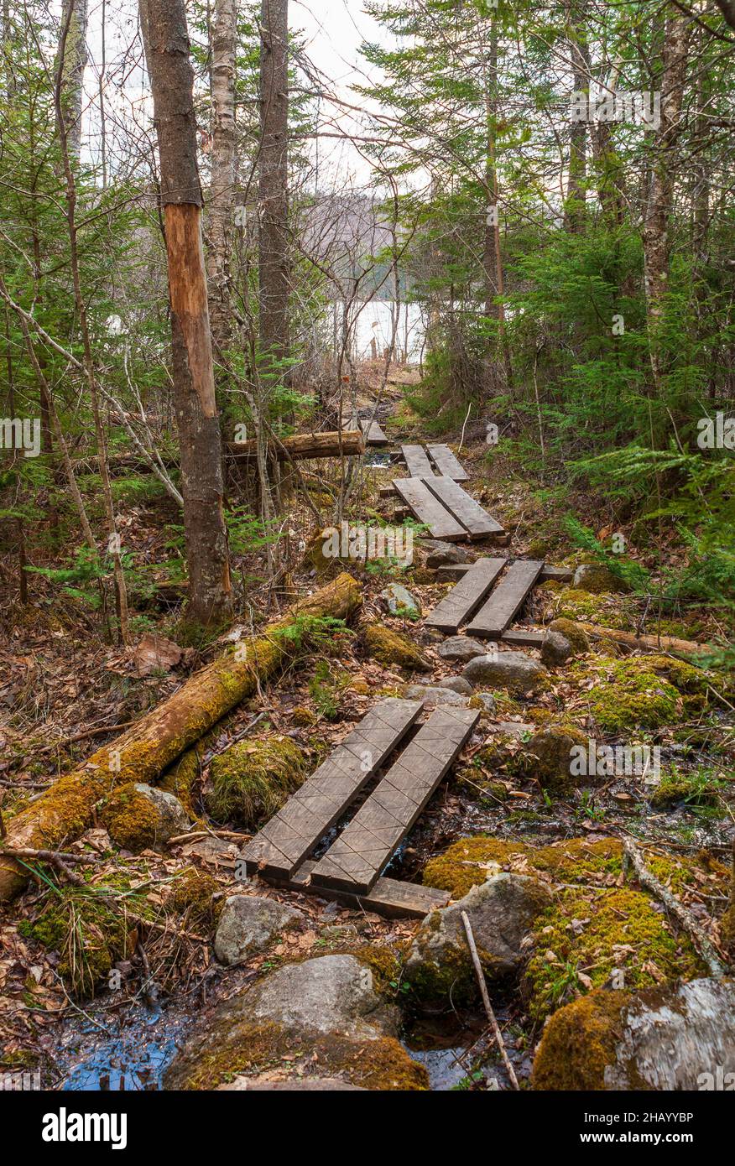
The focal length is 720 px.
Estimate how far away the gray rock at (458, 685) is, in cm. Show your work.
Edge pixels: (440, 680), (472, 693)
Real size ≈ 28.5 cm
Size in pixels = √((472 − 440)² + (693 − 680)²) = 35 px
Depth = focal length × real size ÷ size in pixels = 720 × 28.5 ÷ 35 = 586.3 cm
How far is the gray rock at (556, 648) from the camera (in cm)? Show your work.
Edge pixels: (549, 629), (549, 668)
Real size ≈ 33.7 cm
Size in pixels = 668 − 629 = 39 px
Depth = focal length × real size ÷ size in pixels = 720 × 33.7 ÷ 39 = 622.2 cm
